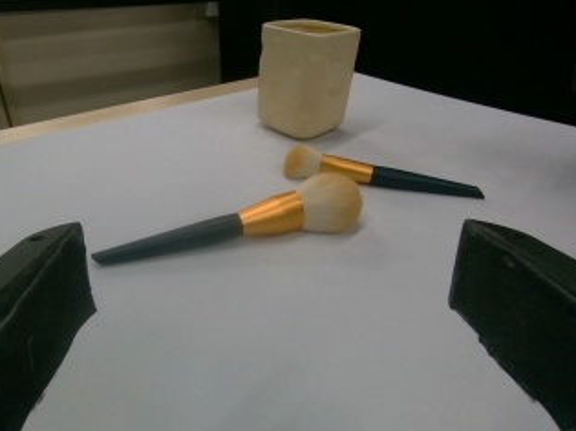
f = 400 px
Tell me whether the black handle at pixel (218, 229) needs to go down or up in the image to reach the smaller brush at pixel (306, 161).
up
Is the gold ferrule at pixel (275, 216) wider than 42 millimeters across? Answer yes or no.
no
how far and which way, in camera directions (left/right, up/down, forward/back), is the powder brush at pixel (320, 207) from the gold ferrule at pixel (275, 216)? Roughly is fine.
right by 32 millimeters, up by 6 millimeters, forward by 2 millimeters
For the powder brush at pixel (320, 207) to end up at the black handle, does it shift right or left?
left
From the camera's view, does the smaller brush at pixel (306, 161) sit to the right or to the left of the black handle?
right
